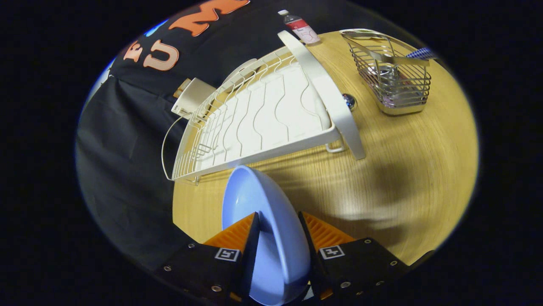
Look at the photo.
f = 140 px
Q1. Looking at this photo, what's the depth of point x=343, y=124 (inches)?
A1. about 2.9 inches

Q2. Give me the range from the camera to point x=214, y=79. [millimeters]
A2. about 635 millimeters

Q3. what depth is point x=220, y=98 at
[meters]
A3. about 0.474 meters

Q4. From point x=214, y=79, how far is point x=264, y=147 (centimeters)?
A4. about 74.2 centimeters

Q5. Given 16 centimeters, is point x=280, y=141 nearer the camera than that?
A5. no

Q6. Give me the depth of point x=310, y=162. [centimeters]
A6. about 17.3 centimeters

